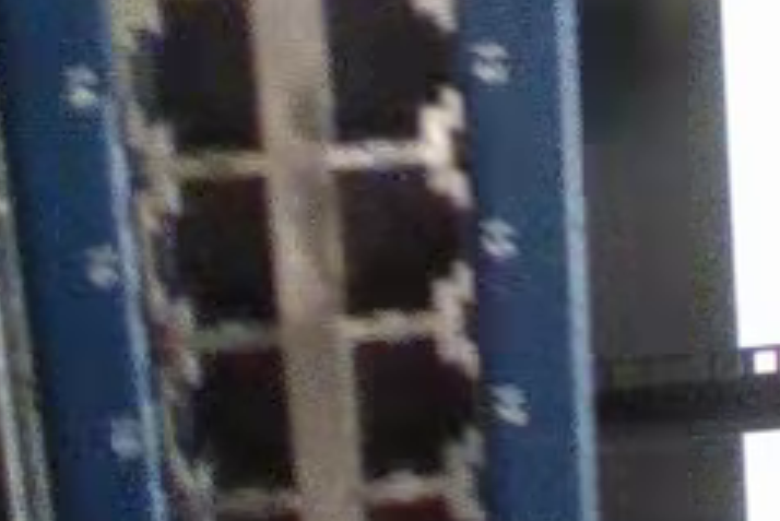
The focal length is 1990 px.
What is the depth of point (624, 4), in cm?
280.3
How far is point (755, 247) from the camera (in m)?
2.908
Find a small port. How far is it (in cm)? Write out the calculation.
Position in the image: (411, 391)
Edges: (413, 342), (421, 473)
Apparent size = √((421 - 413)² + (473 - 342)²) = 131 px
True size ≈ 1.1 cm
Distance from the camera = focal length × true size / apparent size = 1990 × 1.1 / 131 = 16.7 cm
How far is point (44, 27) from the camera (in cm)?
15.2
